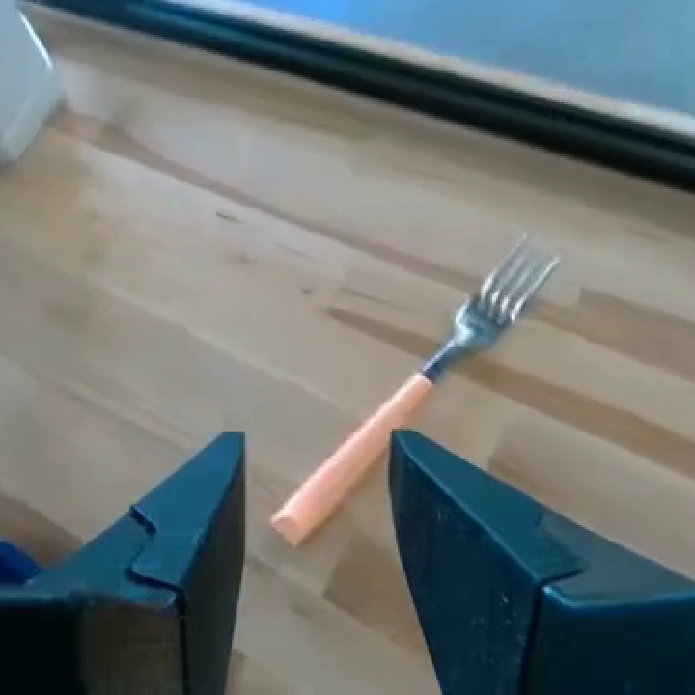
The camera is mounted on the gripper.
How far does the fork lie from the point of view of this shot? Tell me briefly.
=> The depth is 0.331 meters.
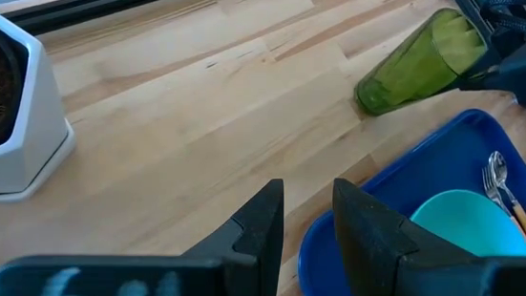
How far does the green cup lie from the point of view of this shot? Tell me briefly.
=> The depth is 0.350 meters.
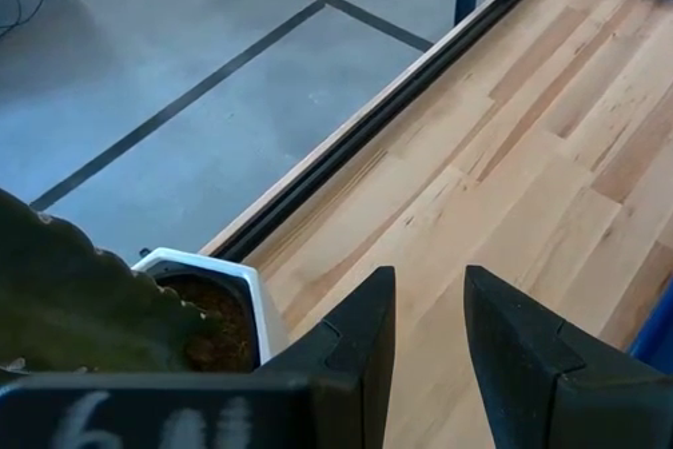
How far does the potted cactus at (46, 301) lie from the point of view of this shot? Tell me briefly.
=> The depth is 0.163 meters.
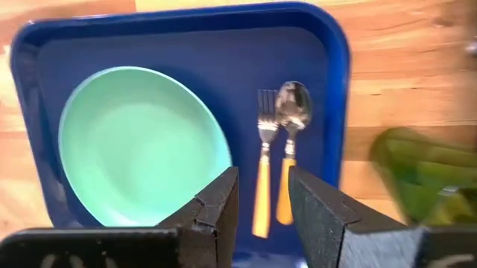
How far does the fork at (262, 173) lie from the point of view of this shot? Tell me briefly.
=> The depth is 0.322 meters.
